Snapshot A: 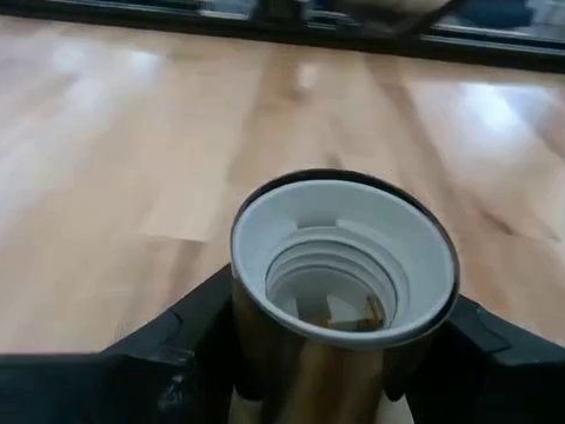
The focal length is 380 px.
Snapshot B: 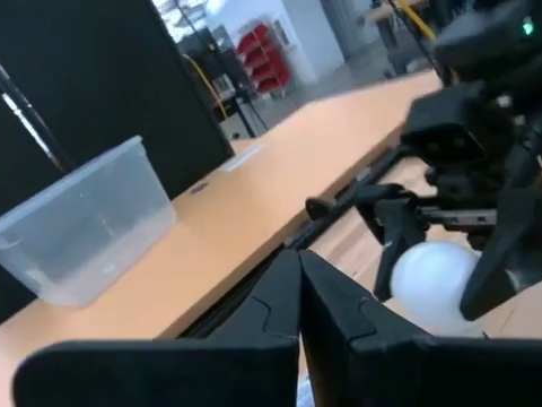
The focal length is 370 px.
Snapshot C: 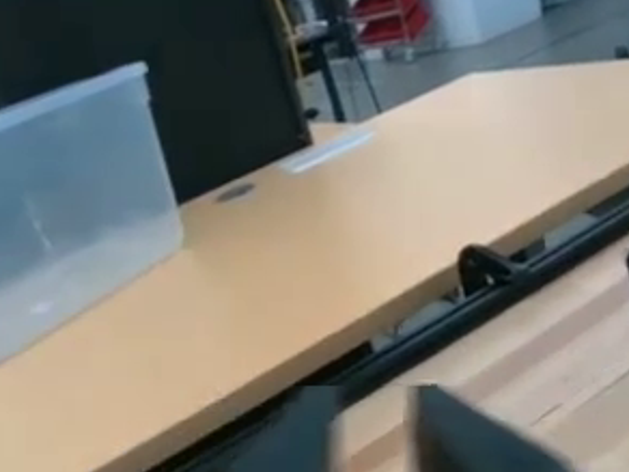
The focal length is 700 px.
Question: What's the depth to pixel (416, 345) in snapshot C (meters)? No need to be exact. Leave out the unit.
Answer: 0.59

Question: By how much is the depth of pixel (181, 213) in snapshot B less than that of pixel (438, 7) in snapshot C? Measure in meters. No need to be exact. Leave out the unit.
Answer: 5.01

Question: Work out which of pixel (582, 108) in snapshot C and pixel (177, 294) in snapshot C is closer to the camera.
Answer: pixel (177, 294) in snapshot C

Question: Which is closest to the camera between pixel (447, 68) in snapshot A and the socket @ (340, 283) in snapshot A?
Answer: socket @ (340, 283) in snapshot A

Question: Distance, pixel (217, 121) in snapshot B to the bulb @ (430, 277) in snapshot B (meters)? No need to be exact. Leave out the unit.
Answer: 1.31

